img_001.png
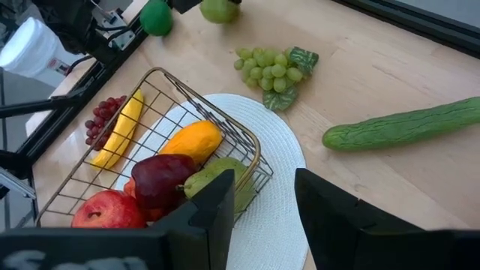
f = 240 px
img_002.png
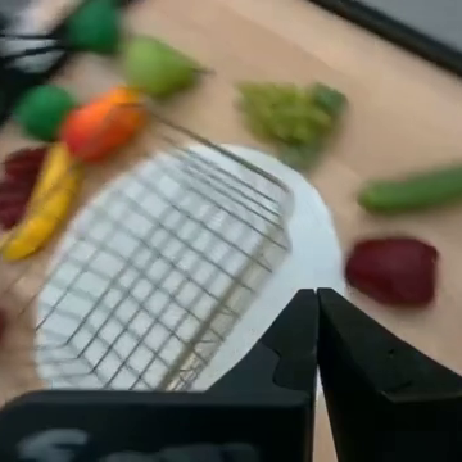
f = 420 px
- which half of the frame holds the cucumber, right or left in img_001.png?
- Right.
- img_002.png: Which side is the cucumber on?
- Right.
